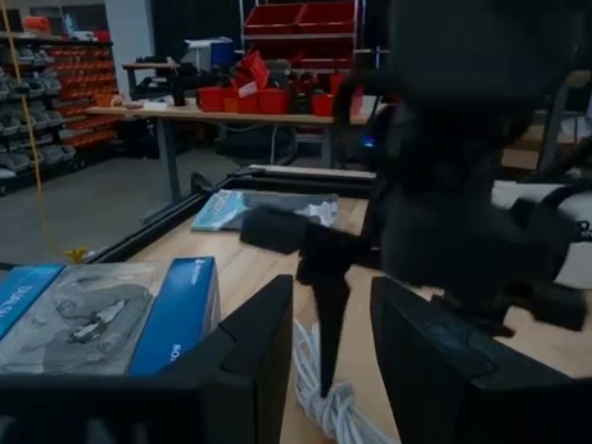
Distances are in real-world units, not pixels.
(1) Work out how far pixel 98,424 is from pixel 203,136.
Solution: 4.900 meters.
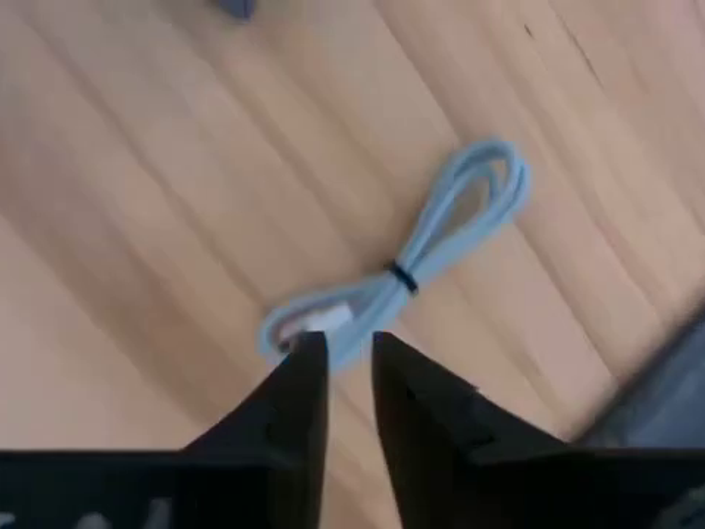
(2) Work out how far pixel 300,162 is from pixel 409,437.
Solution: 0.116 meters.
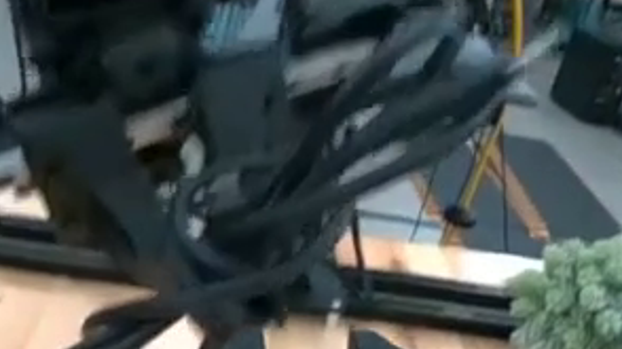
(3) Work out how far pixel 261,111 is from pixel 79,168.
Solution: 0.059 meters.
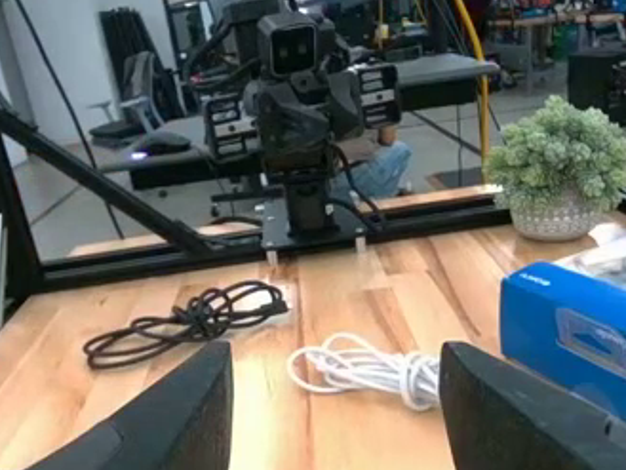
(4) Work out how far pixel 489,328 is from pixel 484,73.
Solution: 0.739 meters.
